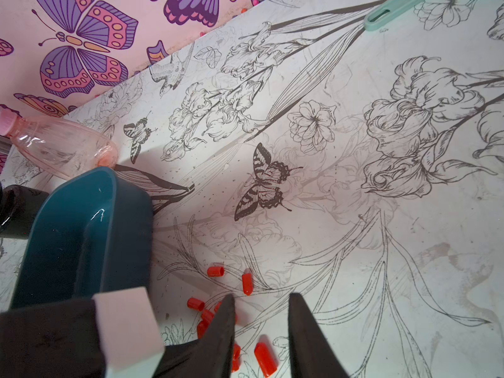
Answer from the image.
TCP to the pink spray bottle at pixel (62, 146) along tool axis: 24.0 cm
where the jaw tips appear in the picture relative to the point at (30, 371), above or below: above
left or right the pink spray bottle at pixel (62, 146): left
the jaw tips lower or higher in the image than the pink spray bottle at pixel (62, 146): lower
